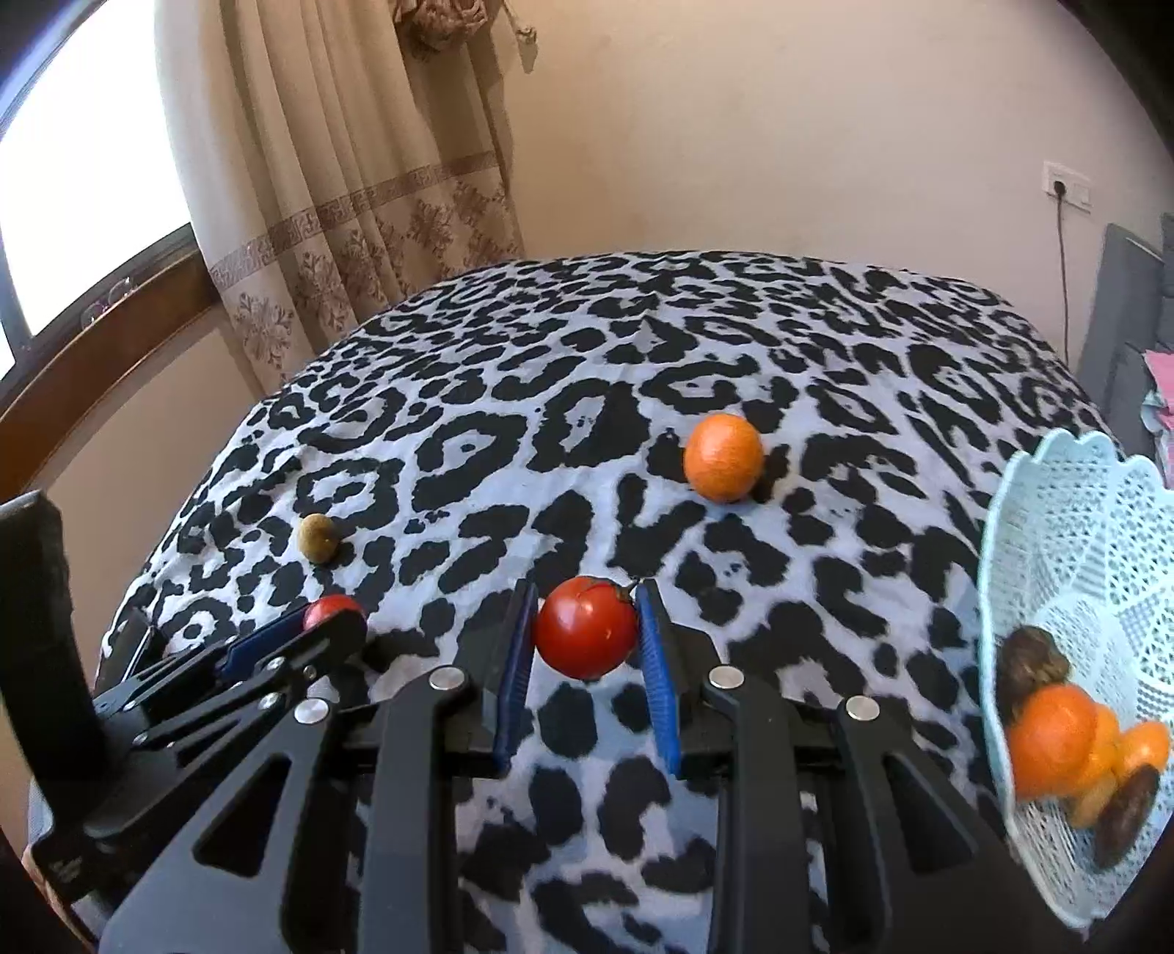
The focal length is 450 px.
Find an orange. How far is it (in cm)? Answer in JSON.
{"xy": [723, 457], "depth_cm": 18.8}
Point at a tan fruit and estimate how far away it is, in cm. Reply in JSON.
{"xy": [318, 538], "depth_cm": 21.9}
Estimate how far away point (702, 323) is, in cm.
32.3
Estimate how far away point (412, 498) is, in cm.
24.9
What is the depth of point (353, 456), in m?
0.287
